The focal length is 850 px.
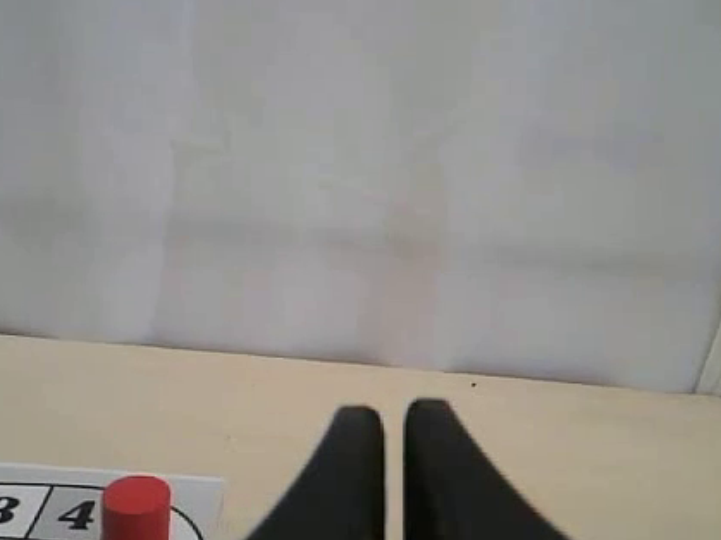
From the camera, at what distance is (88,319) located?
2.389 ft

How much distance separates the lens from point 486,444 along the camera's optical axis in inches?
24.46

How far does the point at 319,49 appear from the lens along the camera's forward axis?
64.0 cm

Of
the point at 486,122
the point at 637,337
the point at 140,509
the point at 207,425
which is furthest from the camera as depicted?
the point at 637,337

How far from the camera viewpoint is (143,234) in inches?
27.50

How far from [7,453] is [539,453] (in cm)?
36.5

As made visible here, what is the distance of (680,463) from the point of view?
626 mm

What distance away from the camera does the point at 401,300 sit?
0.718 metres

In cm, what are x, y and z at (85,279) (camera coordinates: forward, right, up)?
(71.5, -23.1, -0.8)

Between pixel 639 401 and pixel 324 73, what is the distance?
377mm

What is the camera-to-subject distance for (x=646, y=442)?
65.1 centimetres

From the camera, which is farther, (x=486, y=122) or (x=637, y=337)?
(x=637, y=337)

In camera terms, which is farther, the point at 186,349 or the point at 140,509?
the point at 186,349

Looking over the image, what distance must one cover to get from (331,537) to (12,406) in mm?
588

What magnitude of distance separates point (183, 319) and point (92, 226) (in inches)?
4.25

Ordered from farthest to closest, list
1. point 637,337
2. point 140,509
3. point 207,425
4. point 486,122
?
point 637,337
point 486,122
point 207,425
point 140,509

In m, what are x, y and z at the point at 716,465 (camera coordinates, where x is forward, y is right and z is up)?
(0.631, 0.263, -0.144)

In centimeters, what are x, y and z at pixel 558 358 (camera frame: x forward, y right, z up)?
(73.6, 17.1, -7.7)

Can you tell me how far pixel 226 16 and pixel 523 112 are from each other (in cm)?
23.7

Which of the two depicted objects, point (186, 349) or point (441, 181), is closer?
point (441, 181)

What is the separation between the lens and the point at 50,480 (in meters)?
0.529

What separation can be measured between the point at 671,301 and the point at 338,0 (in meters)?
0.368

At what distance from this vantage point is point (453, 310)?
2.365 ft
